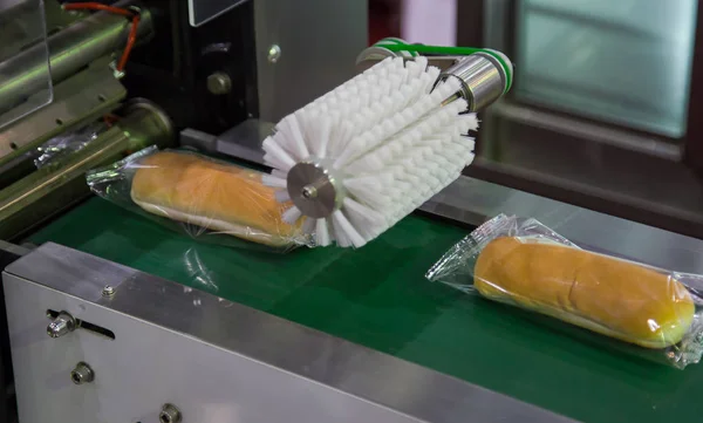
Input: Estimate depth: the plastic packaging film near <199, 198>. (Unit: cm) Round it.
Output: 120 cm
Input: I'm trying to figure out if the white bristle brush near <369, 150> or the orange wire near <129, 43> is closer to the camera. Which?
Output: the white bristle brush
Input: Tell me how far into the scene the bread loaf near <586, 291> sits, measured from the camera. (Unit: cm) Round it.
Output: 108 cm
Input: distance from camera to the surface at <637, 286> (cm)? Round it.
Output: 107 cm
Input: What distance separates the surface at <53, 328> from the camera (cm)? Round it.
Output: 108 cm
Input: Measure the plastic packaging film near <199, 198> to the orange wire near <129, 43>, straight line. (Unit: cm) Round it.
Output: 19 cm
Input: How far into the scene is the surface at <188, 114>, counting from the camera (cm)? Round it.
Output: 136 cm
